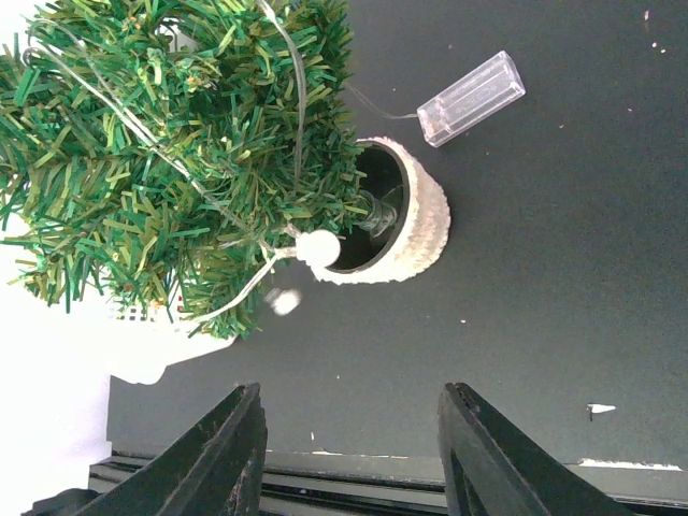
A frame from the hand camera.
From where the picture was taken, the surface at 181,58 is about 14.2cm away.
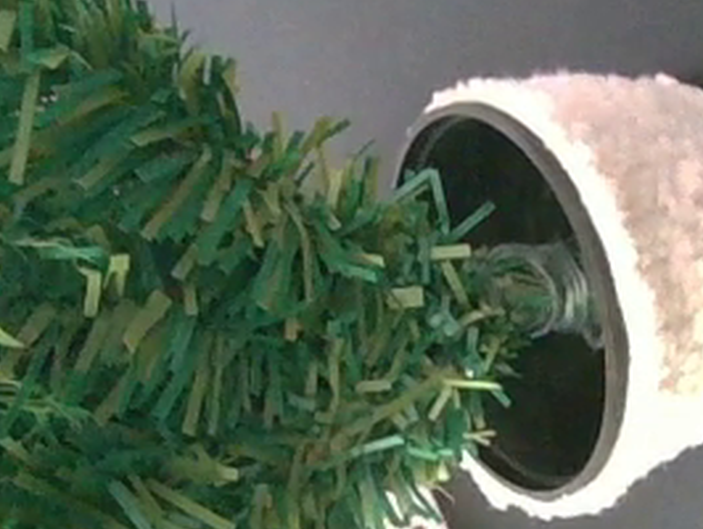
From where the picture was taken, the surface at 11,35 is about 15.9cm away.
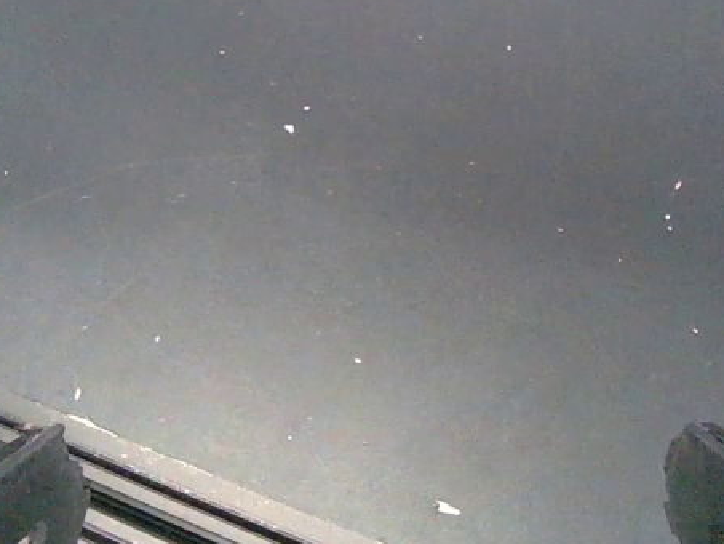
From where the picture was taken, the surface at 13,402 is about 41.0cm away.
